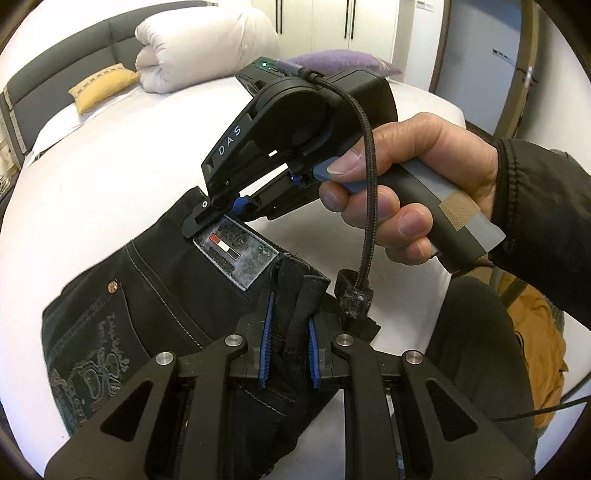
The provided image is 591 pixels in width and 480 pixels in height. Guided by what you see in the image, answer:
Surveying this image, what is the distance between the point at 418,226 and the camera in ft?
0.317

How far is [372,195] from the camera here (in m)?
0.090

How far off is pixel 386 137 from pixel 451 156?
0.120 feet

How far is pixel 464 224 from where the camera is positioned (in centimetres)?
9.3

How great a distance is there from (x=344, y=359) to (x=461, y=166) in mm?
107

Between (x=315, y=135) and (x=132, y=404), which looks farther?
(x=315, y=135)

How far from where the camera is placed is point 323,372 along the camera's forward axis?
0.064 metres

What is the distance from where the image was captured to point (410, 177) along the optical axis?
0.340 ft

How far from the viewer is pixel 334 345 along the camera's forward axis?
0.073m

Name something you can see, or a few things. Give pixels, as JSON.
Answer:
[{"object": "white bed sheet", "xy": [92, 166]}, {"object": "rolled white duvet", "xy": [200, 44]}, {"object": "purple cushion", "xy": [332, 63]}, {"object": "yellow pillow", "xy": [100, 85]}]

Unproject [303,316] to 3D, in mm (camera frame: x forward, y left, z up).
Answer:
(92, -6, -32)

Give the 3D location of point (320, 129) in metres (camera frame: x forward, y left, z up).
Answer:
(0.110, -0.016, 0.058)

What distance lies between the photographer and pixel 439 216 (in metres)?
0.097

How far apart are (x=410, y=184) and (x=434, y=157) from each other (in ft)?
0.066

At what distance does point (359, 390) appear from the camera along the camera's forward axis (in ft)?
0.168

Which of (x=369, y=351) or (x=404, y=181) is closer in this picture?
(x=369, y=351)

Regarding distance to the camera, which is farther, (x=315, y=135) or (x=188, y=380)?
(x=315, y=135)

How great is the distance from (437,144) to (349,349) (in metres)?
0.103
